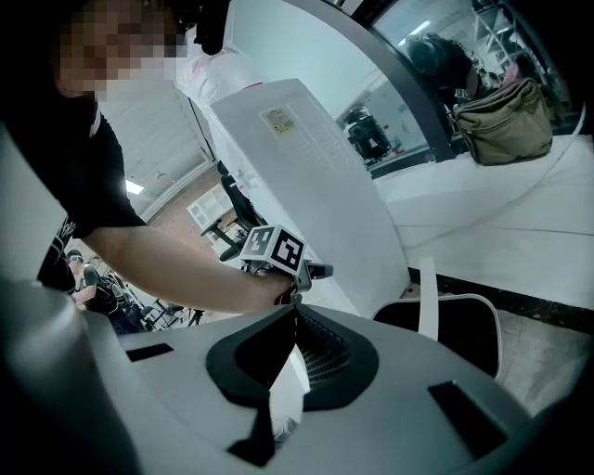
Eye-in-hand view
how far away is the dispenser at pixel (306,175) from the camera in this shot roughly 29.6 cm
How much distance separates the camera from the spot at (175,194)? roughly 288.5 cm
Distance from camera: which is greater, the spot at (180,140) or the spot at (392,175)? the spot at (180,140)
